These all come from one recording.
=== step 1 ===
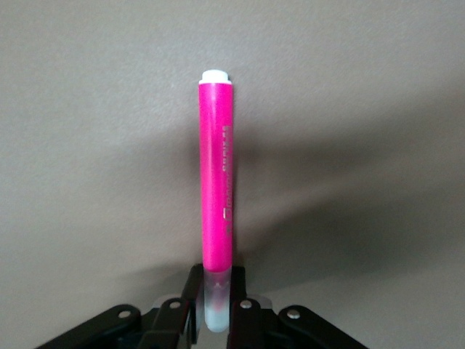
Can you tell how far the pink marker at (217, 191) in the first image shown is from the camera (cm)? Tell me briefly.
I'd estimate 13.0 cm.
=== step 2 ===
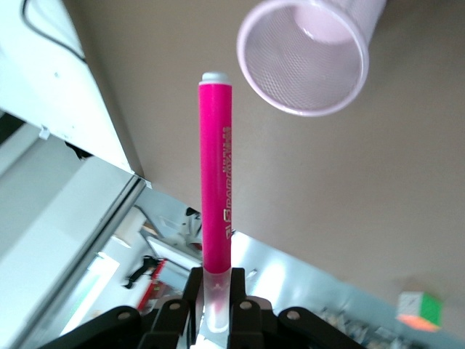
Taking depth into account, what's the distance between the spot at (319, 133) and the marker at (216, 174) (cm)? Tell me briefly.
Looks like 26.0 cm.
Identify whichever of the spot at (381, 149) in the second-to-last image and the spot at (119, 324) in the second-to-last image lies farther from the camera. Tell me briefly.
The spot at (381, 149) in the second-to-last image.
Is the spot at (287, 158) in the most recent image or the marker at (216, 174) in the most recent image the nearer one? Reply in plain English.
The marker at (216, 174) in the most recent image, it seems.
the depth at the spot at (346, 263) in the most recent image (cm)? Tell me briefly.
About 68.5 cm from the camera.
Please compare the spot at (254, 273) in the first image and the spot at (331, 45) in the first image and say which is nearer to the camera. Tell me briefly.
The spot at (331, 45) in the first image, I think.
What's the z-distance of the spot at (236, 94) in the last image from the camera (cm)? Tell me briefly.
It's about 36.2 cm away.
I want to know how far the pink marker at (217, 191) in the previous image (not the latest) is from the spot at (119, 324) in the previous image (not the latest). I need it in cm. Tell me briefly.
Close to 6.5 cm.
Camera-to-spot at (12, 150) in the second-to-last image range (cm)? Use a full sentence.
The spot at (12, 150) in the second-to-last image sits about 13.9 cm away.
